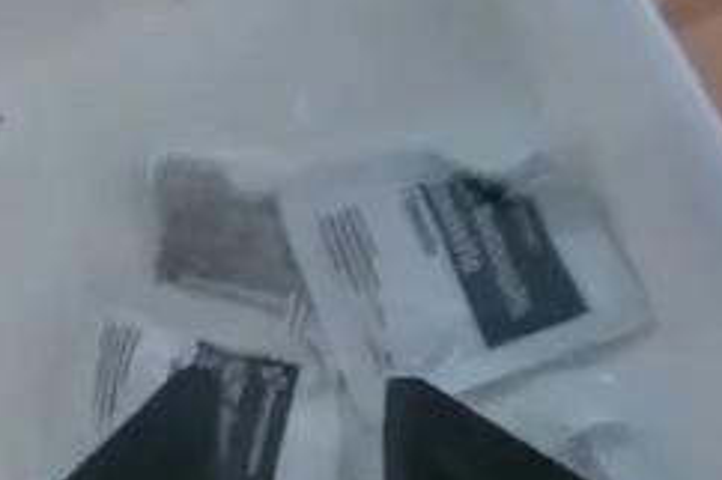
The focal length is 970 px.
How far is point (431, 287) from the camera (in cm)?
18.4
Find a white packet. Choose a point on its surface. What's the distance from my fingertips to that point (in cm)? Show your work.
Where the fingertips would meet: pixel (313, 415), depth ~ 11.0 cm
White packet: pixel (469, 278), depth ~ 18.2 cm
Ahead = object depth - fingertip depth = 18.2 - 11.0 = 7.2 cm
Right of the fingertips ~ 3.6 cm
Down from the fingertips ~ -1.3 cm
Total distance = sqrt(ahead**2 + right**2 + down**2) = sqrt(7.2**2 + 3.6**2 + (-1.3)**2) = 8.2 cm
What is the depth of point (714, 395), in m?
0.17
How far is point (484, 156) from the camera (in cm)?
18.9
